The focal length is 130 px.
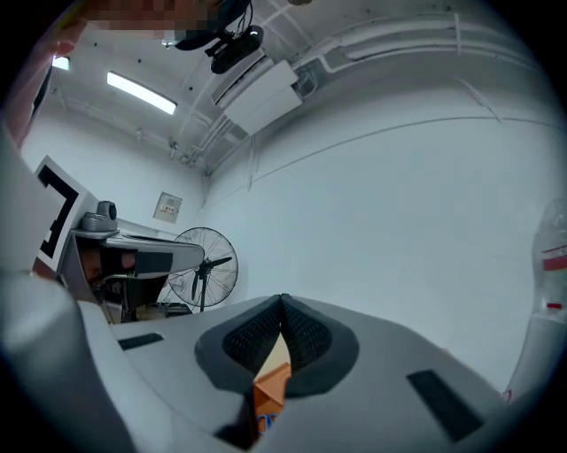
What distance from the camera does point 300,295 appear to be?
790 mm

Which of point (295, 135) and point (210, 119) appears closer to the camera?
point (295, 135)

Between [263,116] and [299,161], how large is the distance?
0.82 metres

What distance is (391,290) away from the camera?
50.6 cm

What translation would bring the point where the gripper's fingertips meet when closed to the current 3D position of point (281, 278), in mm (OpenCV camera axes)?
(-11, 301, 807)

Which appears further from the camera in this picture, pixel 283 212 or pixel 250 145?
pixel 250 145

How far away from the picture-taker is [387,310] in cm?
48.4

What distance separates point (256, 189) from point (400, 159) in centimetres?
129.5

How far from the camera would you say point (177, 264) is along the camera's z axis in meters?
0.12

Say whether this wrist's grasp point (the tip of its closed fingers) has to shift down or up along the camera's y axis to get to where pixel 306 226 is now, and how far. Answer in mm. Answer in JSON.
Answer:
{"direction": "up", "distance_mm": 63}

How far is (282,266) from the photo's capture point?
93.7 centimetres

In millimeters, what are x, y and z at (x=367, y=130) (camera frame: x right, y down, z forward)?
(642, -756, 795)

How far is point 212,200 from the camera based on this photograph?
7.262ft

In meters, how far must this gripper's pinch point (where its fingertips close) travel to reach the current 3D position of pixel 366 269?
0.68

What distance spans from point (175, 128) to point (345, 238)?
276.7 centimetres

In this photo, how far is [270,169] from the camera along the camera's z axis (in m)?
1.38

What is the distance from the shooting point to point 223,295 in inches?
40.83

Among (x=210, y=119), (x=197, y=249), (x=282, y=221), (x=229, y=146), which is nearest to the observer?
(x=197, y=249)

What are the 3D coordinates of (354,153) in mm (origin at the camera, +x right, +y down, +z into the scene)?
(510, -539, 822)

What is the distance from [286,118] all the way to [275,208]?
1423 mm

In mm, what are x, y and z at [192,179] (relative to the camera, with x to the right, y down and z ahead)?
(-1882, -1020, 2363)

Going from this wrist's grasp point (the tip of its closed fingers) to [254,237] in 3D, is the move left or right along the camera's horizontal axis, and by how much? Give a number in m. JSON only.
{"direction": "left", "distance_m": 0.260}

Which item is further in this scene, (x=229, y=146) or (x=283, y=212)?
(x=229, y=146)

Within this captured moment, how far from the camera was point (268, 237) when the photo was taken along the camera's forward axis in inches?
43.35

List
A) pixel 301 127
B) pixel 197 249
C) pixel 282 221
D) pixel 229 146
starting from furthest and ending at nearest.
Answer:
pixel 229 146
pixel 301 127
pixel 282 221
pixel 197 249

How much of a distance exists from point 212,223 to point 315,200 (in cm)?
168.7

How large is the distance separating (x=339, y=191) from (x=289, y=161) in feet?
2.16
